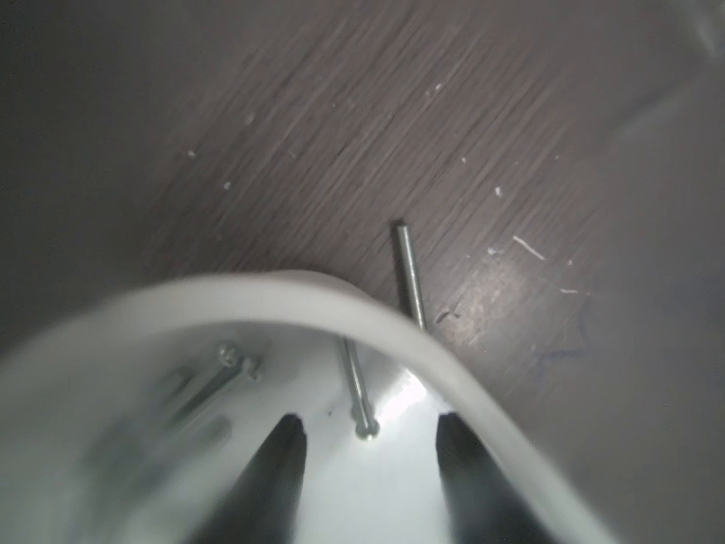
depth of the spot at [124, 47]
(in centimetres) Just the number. 8.7
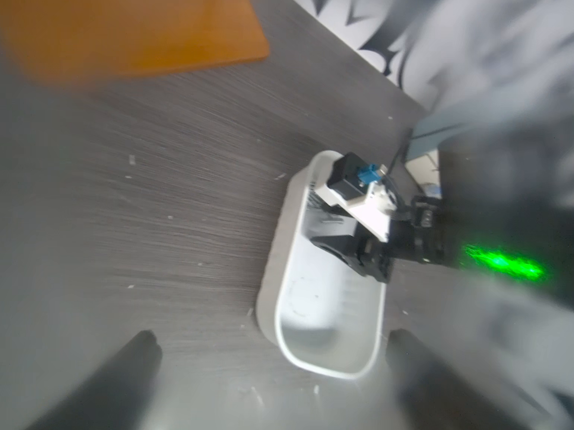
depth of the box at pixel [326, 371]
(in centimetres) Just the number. 27.8
